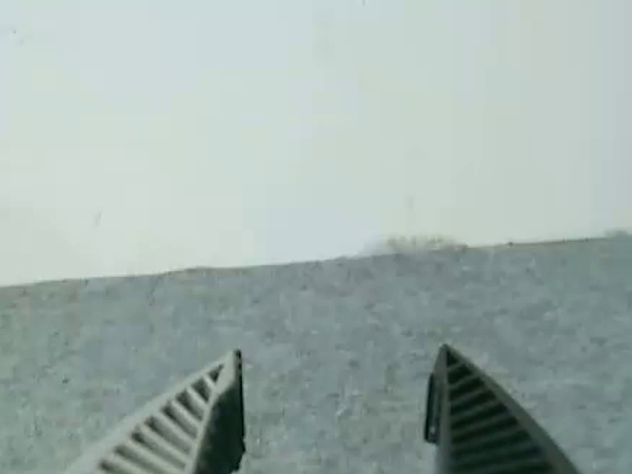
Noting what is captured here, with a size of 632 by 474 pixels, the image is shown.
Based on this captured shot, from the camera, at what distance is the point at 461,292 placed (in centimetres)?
37.0

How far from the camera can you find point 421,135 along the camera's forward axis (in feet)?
1.29

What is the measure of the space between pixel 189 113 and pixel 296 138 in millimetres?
64

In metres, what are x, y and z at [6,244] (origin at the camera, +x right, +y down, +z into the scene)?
(-0.197, 0.005, 0.416)

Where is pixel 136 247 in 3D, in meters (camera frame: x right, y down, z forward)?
(-0.115, 0.007, 0.420)

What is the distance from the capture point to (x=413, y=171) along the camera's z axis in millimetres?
406

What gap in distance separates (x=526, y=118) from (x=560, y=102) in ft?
0.07

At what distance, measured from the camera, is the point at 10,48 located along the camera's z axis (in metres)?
0.36

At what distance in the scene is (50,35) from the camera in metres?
0.35

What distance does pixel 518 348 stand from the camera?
1.060ft

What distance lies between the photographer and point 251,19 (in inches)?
13.98

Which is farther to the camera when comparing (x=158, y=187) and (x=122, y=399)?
(x=158, y=187)

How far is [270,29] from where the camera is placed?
1.175ft

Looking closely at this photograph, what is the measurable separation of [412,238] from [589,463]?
0.620 ft

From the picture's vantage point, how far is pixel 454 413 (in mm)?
104

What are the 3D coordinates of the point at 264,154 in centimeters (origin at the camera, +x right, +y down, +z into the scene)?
(-3.1, -5.0, 39.6)

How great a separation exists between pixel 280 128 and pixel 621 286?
212 mm

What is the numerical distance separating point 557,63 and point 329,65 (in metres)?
0.13

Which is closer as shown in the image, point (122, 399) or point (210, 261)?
point (122, 399)

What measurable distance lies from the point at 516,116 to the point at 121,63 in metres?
0.23
